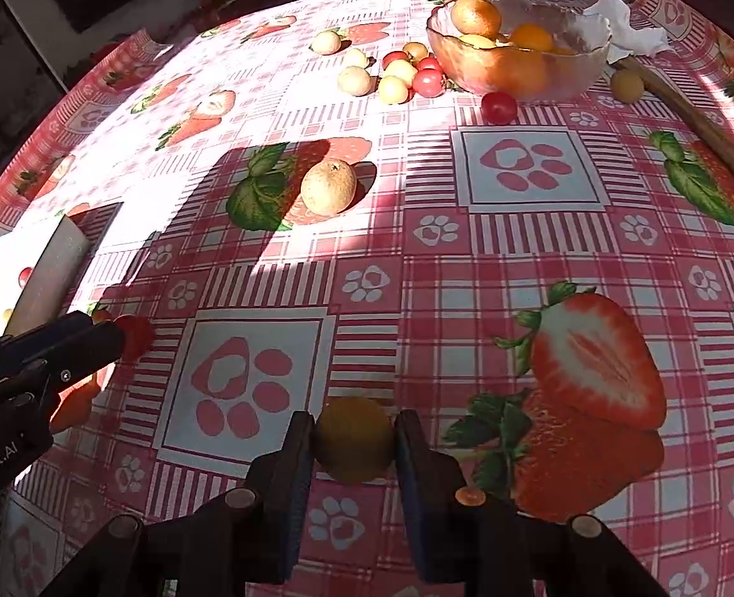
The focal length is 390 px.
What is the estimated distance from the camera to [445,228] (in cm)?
16.9

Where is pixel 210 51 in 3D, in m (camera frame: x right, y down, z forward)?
(-0.215, -0.354, 0.443)

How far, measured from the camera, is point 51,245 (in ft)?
0.660

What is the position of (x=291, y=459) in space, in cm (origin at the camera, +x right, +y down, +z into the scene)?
(-1.8, 3.8, 8.6)

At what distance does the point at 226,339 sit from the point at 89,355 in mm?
62

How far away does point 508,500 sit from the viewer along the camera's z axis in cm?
10.5

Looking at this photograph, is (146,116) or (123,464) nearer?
(123,464)

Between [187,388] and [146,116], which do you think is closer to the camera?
[187,388]

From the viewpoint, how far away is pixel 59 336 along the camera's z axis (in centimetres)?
14.0

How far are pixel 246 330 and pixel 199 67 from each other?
42.8cm

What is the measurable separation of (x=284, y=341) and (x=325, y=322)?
1.8cm

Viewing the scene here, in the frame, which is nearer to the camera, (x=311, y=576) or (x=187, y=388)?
(x=311, y=576)

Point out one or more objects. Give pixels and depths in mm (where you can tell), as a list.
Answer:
- glass bowl (584,62)
- wooden stick (726,145)
- tan round fruit (329,185): 170 mm
- red tomato (499,106): 193 mm
- round yellowish fruit (353,440): 105 mm
- crumpled white tissue (626,32)

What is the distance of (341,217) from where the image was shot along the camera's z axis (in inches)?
7.35

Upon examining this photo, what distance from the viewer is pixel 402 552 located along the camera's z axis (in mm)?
103

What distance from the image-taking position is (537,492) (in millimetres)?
104

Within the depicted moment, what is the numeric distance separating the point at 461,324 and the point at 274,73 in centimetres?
30.8

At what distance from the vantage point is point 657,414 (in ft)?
0.346
